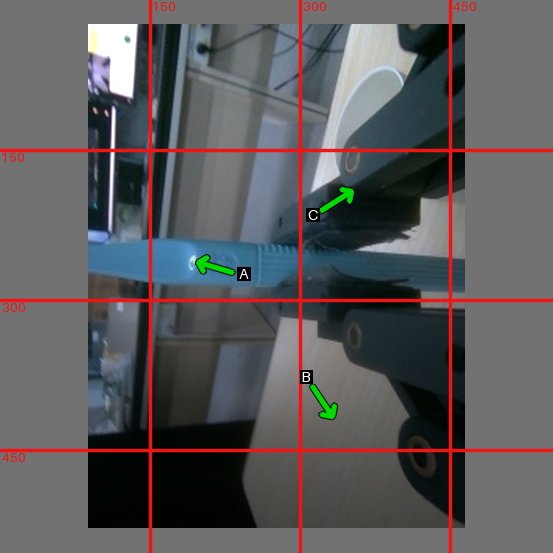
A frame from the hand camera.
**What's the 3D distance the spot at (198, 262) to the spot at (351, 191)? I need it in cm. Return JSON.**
{"value_cm": 4.2}

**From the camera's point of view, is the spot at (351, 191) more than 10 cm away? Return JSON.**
{"value": false}

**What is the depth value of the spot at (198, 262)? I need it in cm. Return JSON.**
{"value_cm": 8.9}

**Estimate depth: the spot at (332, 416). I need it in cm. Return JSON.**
{"value_cm": 40.7}

